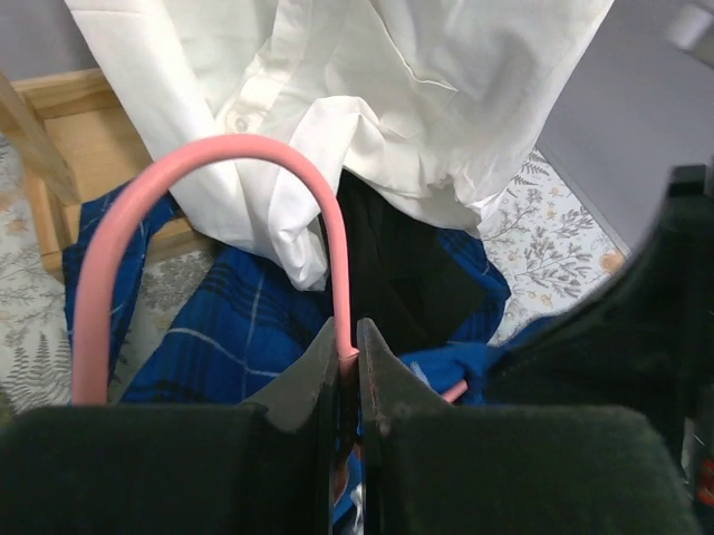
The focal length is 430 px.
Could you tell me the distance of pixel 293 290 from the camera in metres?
0.444

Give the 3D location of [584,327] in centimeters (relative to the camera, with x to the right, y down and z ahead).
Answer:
(8.2, 2.0, 15.8)

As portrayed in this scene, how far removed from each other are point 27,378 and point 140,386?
0.717 ft

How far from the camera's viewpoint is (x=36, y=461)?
3.1 centimetres

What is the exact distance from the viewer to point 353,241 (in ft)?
1.219

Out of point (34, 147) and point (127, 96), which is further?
point (34, 147)

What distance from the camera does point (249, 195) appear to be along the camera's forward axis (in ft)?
1.161

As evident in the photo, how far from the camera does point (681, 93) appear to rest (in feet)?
1.660

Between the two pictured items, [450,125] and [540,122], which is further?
[450,125]

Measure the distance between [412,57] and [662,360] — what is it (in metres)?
0.266

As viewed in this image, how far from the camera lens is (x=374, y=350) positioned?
4.37 inches

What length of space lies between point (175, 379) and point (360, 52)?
0.281 m

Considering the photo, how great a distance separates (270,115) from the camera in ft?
1.292

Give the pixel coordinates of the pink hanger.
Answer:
(240, 146)

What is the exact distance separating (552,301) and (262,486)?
22.18 inches

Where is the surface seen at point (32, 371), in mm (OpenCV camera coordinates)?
(-313, 94, 410)

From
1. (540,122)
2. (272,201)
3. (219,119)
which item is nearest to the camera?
(540,122)

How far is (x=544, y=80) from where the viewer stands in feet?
0.889
